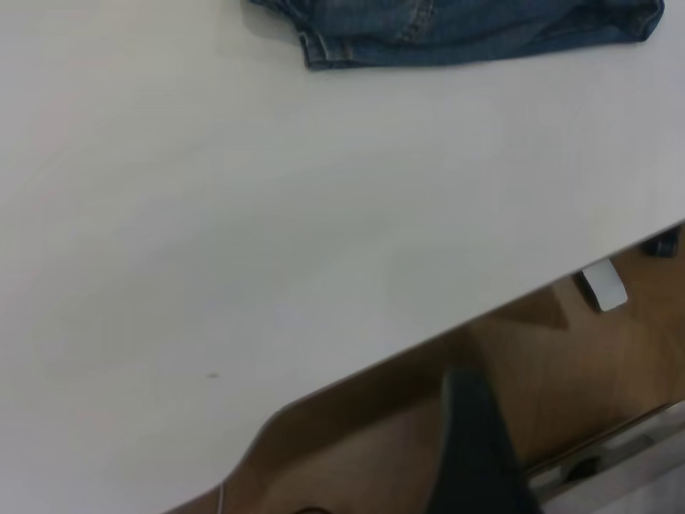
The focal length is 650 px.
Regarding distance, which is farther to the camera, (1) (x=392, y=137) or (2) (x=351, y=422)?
(2) (x=351, y=422)

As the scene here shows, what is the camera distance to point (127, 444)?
15.11 inches

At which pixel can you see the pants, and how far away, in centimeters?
(459, 27), 48.2 centimeters

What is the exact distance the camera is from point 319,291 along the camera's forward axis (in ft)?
1.397

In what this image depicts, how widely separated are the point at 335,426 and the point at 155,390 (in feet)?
2.794

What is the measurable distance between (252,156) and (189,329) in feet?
0.421

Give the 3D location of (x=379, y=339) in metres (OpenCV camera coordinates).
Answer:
(0.019, 0.048, 0.416)

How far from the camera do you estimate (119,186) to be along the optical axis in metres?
0.438

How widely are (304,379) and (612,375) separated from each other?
108.2 cm

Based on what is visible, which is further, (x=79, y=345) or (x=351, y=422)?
(x=351, y=422)

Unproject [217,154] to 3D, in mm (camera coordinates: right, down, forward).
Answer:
(-92, -76, 455)

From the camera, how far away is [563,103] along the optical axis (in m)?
0.485

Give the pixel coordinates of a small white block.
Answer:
[604,286]

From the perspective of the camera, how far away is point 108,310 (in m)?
0.409

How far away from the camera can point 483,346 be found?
131.7 centimetres

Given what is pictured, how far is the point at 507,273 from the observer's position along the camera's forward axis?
1.430 ft

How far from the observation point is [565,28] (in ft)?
1.633

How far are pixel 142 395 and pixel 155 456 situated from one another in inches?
1.44
